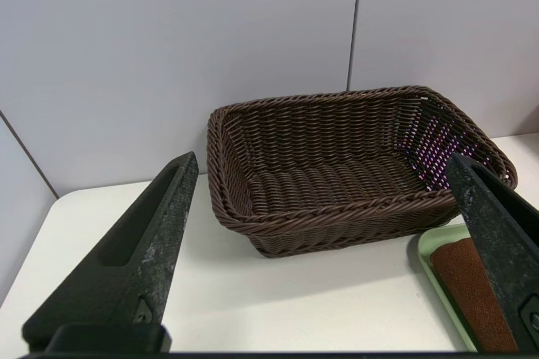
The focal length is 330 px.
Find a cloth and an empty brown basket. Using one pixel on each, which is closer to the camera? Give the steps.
Cloth: pixel (473, 292), depth ≈ 29.0 cm
Empty brown basket: pixel (351, 168), depth ≈ 46.6 cm
Comparison: 29.0 < 46.6
Closer to the camera: cloth
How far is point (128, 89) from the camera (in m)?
0.382
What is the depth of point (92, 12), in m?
0.326
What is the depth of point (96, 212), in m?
0.428
